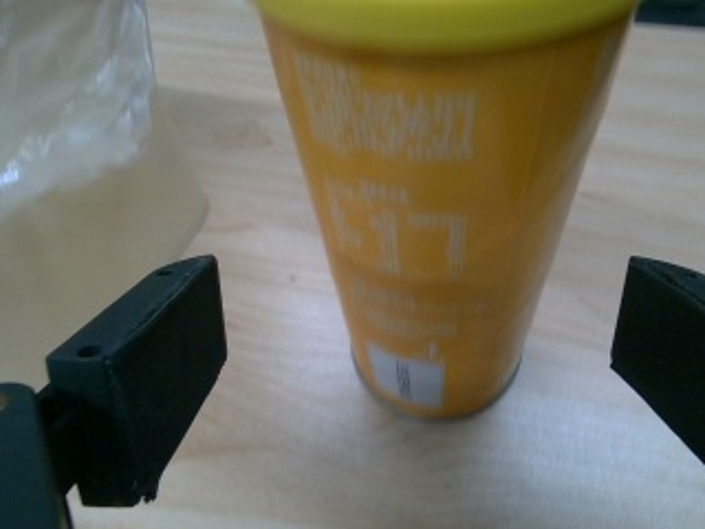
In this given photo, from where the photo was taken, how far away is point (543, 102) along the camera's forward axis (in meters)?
0.076

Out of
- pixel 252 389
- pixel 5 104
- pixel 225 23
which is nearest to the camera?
pixel 5 104

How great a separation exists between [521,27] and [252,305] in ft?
0.561

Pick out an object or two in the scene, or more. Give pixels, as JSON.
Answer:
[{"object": "crinkled clear plastic film", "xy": [27, 100]}]

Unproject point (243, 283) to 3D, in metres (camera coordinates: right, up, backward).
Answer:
(-0.049, -0.009, -0.221)

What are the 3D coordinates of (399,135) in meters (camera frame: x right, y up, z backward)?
(0.008, 0.021, -0.079)

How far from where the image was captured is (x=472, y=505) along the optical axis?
15.6 cm

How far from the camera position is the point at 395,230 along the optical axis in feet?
0.319

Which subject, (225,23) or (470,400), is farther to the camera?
(225,23)

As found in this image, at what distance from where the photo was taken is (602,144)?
247mm

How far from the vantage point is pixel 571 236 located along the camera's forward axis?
21.4cm

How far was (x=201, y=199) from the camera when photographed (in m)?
0.247

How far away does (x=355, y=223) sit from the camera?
101 mm

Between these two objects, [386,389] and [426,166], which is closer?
[426,166]

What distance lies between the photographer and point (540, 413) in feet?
0.557

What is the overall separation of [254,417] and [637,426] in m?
0.139

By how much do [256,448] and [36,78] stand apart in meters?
0.139

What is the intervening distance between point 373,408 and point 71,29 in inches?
6.30
